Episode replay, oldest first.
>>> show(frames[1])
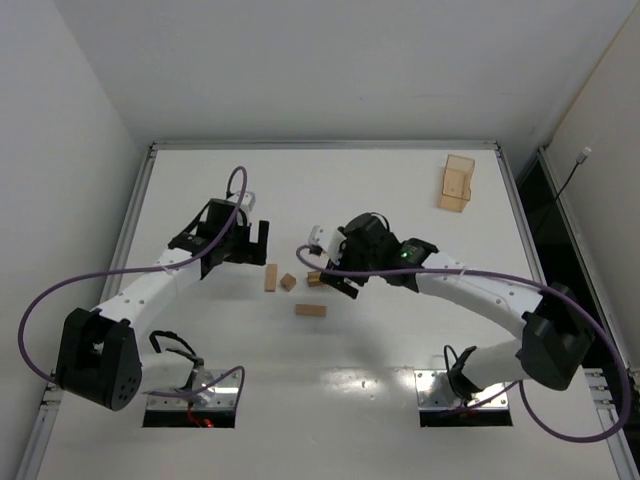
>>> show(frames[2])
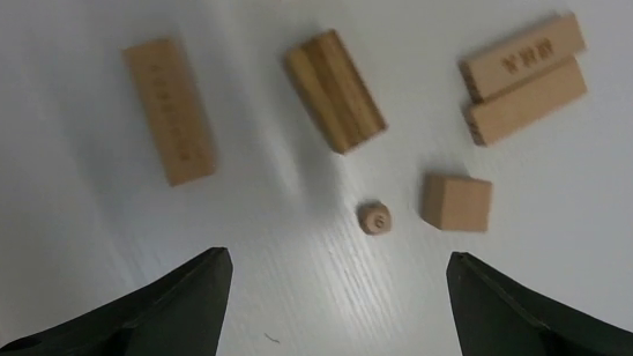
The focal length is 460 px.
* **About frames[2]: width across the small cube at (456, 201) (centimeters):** 4.3
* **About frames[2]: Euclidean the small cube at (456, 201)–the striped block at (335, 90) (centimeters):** 9.2
